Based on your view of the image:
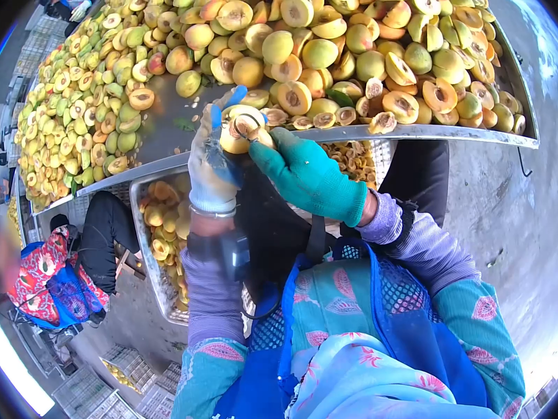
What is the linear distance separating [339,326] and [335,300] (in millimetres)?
33

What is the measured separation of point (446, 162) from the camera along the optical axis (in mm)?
341

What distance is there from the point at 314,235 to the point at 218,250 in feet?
0.629

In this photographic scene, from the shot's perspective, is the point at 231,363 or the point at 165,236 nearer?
the point at 231,363

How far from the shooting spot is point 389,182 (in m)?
0.416

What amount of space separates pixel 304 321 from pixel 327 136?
0.810ft

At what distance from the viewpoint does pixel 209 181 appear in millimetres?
222

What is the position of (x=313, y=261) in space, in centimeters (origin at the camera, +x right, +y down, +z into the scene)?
(5.5, 8.4, 34.1)

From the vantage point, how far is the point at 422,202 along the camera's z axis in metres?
0.356

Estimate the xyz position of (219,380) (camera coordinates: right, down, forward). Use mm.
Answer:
(-66, 183, 170)

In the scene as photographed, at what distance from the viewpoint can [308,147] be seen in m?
0.215

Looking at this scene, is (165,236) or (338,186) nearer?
(338,186)

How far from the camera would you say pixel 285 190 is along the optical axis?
0.217m

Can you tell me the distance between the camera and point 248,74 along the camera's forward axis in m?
0.314

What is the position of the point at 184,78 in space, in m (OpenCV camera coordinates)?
(-0.193, -0.265, 0.346)

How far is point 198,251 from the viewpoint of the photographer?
0.885 feet

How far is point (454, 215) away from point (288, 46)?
85.6 centimetres

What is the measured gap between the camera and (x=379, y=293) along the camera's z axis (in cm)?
18.5

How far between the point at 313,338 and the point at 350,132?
0.891 ft

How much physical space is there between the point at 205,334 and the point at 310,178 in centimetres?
25.2
